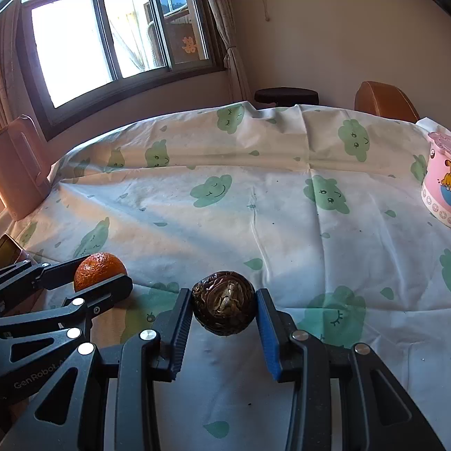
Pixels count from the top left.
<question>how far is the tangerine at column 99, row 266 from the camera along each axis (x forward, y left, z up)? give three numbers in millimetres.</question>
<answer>(136, 89, -20)</answer>
